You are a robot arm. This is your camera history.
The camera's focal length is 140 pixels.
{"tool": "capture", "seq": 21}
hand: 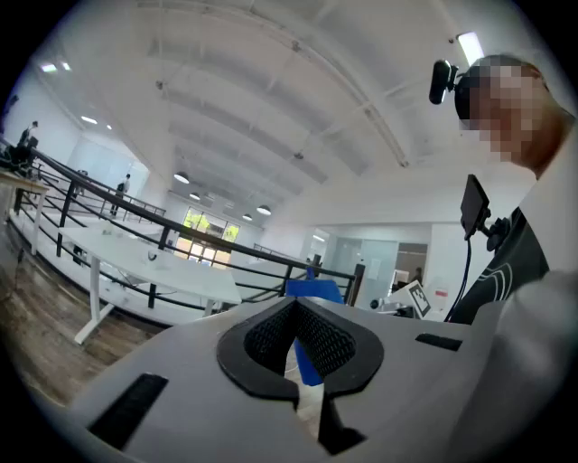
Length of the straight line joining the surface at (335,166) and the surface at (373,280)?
3.83 m
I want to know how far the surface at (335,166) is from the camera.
3.72 m
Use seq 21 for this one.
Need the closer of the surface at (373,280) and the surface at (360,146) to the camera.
the surface at (360,146)
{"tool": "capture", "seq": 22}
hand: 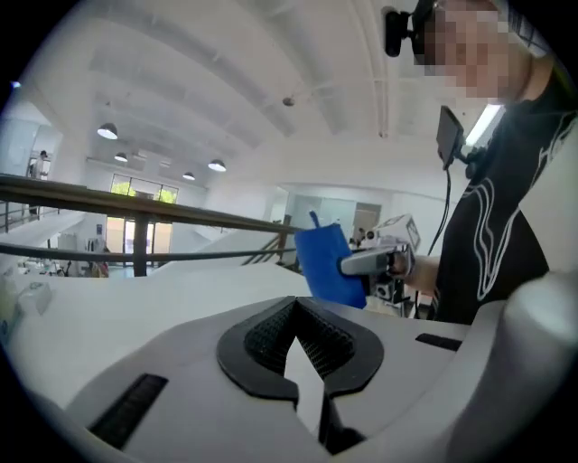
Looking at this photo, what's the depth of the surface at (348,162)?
3.04 m
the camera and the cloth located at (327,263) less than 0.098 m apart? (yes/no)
no
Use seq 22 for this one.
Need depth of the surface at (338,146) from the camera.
3.15 m
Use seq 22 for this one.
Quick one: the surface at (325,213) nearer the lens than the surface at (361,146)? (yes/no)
no
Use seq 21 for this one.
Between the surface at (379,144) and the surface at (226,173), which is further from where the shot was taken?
the surface at (226,173)
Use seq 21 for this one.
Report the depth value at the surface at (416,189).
2.11 m
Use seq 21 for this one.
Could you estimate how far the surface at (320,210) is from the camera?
4.39 m
